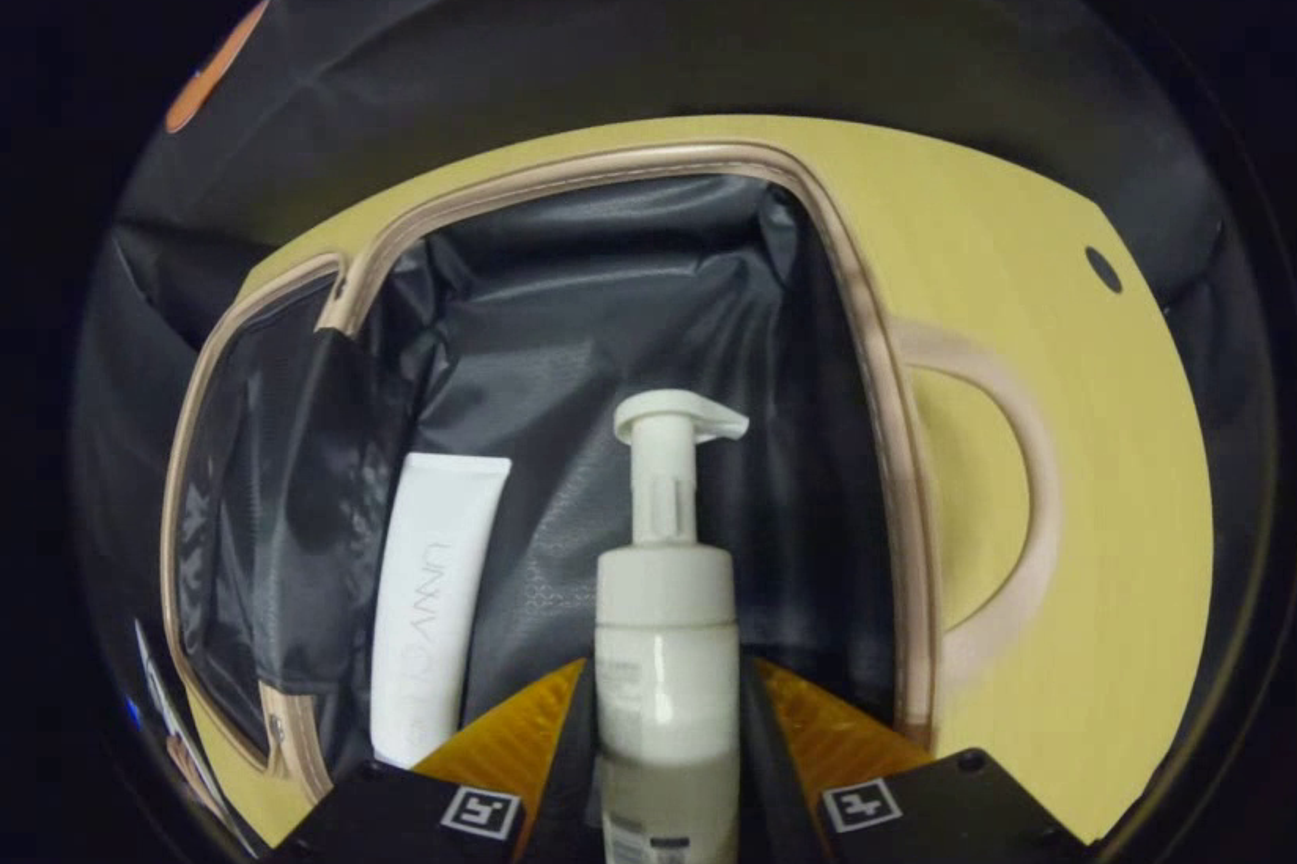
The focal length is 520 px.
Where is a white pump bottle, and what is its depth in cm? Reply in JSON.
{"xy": [666, 664], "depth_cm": 11.3}
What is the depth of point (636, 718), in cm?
11.1
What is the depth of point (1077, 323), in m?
0.27
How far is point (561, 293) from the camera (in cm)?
28.0
